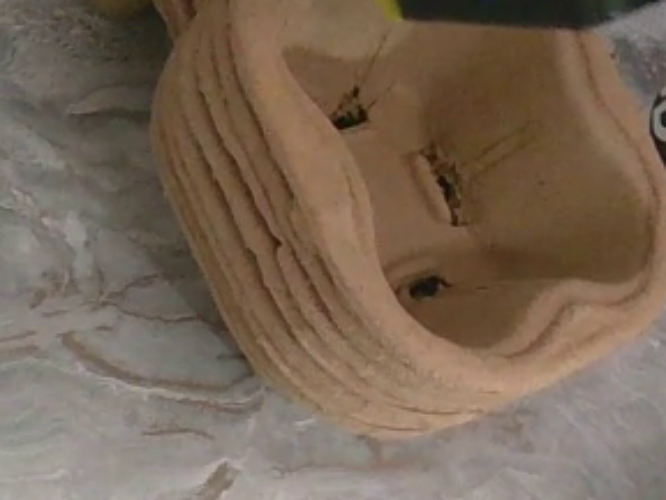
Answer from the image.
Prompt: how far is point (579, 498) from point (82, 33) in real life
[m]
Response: around 0.196 m

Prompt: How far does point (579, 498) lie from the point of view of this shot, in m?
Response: around 0.273 m

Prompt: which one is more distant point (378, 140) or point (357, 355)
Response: point (378, 140)

